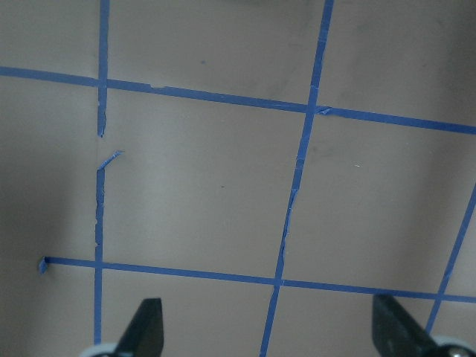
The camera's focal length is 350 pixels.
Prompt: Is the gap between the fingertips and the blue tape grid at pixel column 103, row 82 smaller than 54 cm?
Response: yes

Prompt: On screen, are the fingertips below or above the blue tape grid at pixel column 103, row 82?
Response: below

